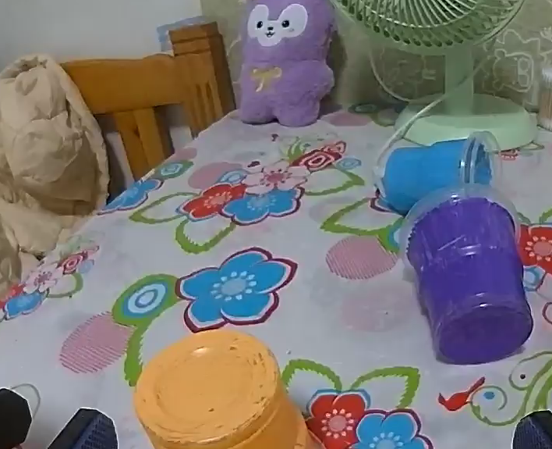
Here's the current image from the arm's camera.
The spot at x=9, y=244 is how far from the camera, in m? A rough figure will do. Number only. 0.61
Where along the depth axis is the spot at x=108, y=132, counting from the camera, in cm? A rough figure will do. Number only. 89
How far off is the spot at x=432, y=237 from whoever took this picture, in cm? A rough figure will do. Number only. 25
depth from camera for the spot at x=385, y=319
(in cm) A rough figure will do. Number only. 28
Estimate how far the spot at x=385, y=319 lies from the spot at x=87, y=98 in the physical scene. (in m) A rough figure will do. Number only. 0.75
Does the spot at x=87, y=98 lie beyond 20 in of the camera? Yes
